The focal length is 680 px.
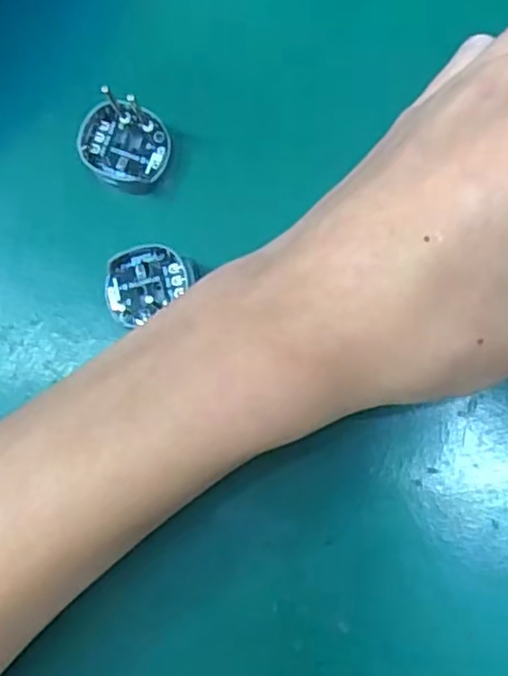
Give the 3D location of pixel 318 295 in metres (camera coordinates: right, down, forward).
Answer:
(0.015, -0.010, 0.160)

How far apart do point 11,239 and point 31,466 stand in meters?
0.095

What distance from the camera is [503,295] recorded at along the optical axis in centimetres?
15.8

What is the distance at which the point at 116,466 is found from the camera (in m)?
0.161

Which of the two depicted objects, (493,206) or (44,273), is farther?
(44,273)

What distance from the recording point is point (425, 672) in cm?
19.5

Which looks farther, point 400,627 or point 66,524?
point 400,627

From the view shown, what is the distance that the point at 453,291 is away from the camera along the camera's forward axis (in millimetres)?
156

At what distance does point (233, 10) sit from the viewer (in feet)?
0.746

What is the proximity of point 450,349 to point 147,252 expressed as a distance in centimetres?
9.9

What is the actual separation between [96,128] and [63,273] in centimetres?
4.8

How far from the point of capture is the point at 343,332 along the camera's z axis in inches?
6.24

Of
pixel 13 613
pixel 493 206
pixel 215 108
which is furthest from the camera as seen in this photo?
pixel 215 108

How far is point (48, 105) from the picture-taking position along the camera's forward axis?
0.232 metres

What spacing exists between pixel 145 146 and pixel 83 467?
4.21 inches

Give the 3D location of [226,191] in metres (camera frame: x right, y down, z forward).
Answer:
(-0.009, -0.047, 0.220)

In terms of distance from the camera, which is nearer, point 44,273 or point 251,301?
point 251,301

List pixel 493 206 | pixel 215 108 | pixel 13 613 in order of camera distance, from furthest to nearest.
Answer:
pixel 215 108 → pixel 13 613 → pixel 493 206

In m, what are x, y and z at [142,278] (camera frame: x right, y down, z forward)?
(-0.034, -0.018, 0.211)

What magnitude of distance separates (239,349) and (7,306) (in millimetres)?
99

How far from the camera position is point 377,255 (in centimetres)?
15.8

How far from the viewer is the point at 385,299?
0.157 metres

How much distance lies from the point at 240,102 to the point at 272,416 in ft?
0.378
